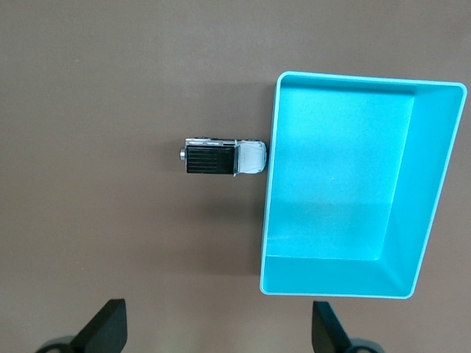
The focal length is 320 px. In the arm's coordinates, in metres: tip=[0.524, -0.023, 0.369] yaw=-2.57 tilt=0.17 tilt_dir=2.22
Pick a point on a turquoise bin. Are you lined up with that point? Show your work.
Turquoise bin: at (361, 144)
Where the gripper would land: (230, 172)
Offset right in the image: about 0.213 m
Offset up in the image: about 0.034 m
Image right, in the arm's axes = (cos(yaw), sin(yaw)) = (cos(-2.57), sin(-2.57)) = (-0.841, -0.541)
Image up, in the arm's axes = (-sin(yaw), cos(yaw)) = (0.541, -0.841)
Move = offset right * image right + offset up * image up = 0.213 * (-0.841, -0.541) + 0.034 * (0.541, -0.841) = (-0.161, -0.144) m
Goal = tip + move = (0.524, -0.023) + (-0.161, -0.144) = (0.363, -0.167) m
Distance to move = sqrt((-0.161)^2 + (-0.144)^2) = 0.216 m
Lined up (within 0.02 m)? 0.216 >= 0.02, so no
